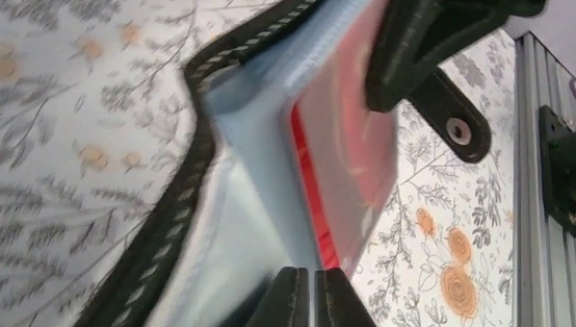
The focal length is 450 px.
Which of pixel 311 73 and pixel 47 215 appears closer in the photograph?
pixel 311 73

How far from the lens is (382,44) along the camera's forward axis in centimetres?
11.2

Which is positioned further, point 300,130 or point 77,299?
point 77,299

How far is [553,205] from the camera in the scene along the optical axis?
47.3 cm

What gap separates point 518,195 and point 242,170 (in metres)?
0.460

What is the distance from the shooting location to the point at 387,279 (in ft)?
1.003

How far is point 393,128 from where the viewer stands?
0.145m

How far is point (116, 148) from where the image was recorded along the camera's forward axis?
23.9cm

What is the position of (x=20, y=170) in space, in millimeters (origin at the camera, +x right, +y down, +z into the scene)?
(-121, 3, 209)

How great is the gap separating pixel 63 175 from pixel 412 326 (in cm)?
22.9

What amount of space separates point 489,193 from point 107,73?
354mm

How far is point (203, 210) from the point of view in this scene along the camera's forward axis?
0.072 metres

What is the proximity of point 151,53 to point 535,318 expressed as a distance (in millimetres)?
371

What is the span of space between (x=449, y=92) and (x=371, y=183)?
0.147 feet

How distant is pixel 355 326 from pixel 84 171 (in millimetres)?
192

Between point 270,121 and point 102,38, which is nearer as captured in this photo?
point 270,121

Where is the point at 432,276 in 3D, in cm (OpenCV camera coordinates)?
(10.6, 8.2, 33.2)

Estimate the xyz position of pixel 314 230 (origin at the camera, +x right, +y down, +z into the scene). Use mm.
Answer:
(7, 16, 111)

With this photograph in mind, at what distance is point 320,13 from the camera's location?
3.84 inches

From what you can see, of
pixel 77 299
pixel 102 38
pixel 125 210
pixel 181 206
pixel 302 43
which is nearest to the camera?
pixel 181 206

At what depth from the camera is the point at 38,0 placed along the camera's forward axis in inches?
9.88

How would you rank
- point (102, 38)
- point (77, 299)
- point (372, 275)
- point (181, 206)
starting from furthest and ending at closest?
point (372, 275)
point (102, 38)
point (77, 299)
point (181, 206)

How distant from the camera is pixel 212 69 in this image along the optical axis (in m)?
0.084
